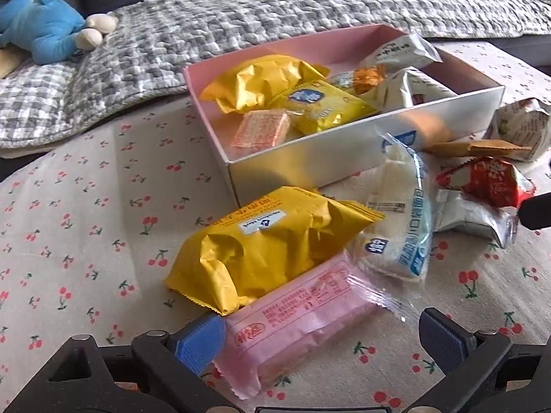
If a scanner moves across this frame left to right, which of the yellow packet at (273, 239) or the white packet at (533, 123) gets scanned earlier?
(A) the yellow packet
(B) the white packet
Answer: (A) the yellow packet
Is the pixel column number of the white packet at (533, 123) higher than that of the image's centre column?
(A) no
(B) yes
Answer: (B) yes
